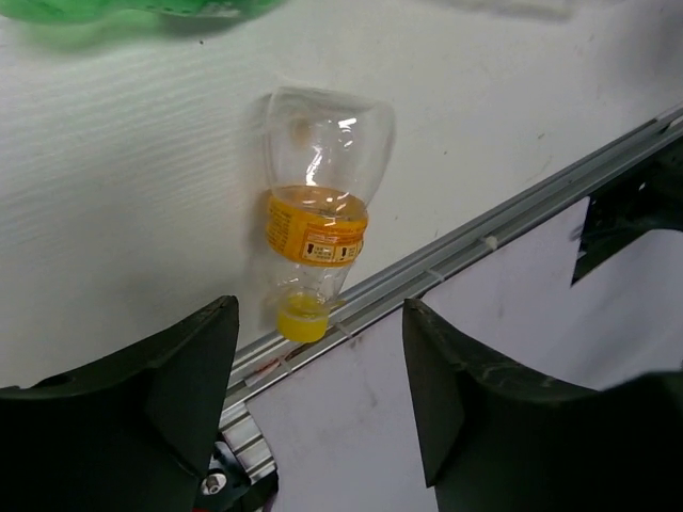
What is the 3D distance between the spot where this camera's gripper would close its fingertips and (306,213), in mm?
77

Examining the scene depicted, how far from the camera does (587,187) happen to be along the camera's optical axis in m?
0.416

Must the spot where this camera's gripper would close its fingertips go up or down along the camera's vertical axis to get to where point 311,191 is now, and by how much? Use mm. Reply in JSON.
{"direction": "up", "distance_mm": 56}

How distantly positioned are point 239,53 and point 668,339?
906 millimetres

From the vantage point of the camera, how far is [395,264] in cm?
32.5

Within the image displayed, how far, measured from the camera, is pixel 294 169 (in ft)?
0.823

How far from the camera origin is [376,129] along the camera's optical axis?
0.885 ft

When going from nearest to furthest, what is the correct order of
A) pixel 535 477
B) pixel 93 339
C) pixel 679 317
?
1. pixel 535 477
2. pixel 93 339
3. pixel 679 317

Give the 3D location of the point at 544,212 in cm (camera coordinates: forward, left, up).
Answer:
(39.6, -20.1, 4.5)

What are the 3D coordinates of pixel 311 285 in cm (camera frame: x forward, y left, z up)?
(26.6, 1.4, -1.6)

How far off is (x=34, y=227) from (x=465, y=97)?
10.86 inches

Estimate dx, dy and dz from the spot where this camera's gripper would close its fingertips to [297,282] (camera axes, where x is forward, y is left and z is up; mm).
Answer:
(120, 18, 3)

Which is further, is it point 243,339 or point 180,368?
point 243,339

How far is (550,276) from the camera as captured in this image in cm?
44.8

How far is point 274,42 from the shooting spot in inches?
8.58

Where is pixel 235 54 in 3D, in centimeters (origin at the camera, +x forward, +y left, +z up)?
(21.1, 5.0, 10.4)

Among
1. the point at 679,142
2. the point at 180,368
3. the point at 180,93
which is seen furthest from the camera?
the point at 679,142

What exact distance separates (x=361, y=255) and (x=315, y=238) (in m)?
0.092

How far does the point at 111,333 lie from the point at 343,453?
0.239m

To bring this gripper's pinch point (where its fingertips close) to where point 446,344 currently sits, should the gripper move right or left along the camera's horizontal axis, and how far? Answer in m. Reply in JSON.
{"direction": "right", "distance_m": 0.032}

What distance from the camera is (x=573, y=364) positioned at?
1.912ft

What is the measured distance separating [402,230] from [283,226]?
0.123m

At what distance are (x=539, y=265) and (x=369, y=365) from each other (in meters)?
0.213

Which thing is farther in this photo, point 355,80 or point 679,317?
point 679,317

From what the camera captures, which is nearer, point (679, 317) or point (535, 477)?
point (535, 477)

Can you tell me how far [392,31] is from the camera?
24.9 centimetres

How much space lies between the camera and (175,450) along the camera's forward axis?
0.311 feet
